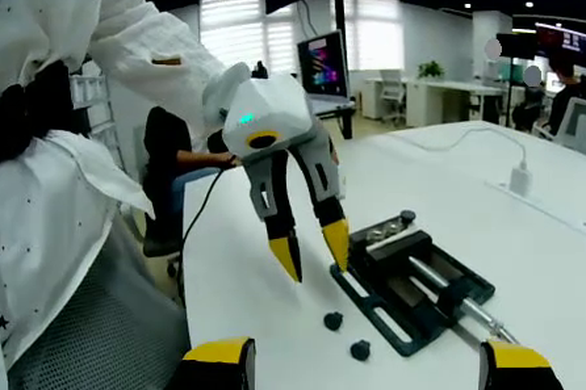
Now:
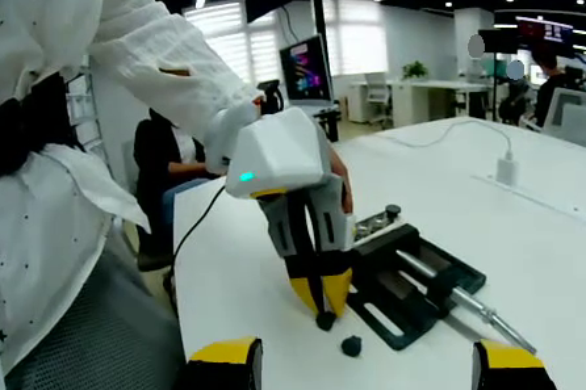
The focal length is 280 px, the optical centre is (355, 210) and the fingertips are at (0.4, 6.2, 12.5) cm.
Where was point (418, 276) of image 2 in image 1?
[429, 284]
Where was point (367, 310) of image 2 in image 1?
[377, 315]
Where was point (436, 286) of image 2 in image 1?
[447, 296]
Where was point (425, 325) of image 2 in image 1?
[433, 333]
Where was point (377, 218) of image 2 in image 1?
[392, 223]
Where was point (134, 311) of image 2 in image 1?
[138, 300]
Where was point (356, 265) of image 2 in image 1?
[368, 270]
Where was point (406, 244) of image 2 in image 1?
[419, 251]
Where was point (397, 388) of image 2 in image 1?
out of view
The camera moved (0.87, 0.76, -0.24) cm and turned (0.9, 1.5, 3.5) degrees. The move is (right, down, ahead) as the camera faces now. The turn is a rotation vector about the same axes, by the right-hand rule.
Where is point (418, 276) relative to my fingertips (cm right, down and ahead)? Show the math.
Match in image 1: (429, 284)
Lens distortion: small
Without the rotation = (429, 284) rotated by (-0.9, -1.5, -3.5) degrees = (426, 284)
Shift in x = 426 - 418 = 8 px, too small to triangulate
Depth ≈ 27.1 cm
Right of the camera ≈ 6.3 cm
Down from the camera ≈ 6.6 cm
Offset = (right, down, depth) - fingertips = (6.3, 6.6, 27.1) - (0.4, 6.2, 12.5) = (5.9, 0.4, 14.6) cm
Would the fingertips close on that exact spot? no
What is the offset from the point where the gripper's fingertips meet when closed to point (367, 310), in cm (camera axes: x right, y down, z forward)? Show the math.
Match in image 1: (377, 315)
Lens distortion: small
Without the rotation = (377, 315) rotated by (-0.9, -1.5, -3.5) degrees = (376, 319)
Shift in x = 376 - 367 = 9 px, too small to triangulate
Depth ≈ 26.7 cm
Right of the camera ≈ 1.1 cm
Down from the camera ≈ 10.0 cm
Offset = (right, down, depth) - fingertips = (1.1, 10.0, 26.7) - (0.4, 6.2, 12.5) = (0.7, 3.8, 14.2) cm
Would the fingertips close on that exact spot? no
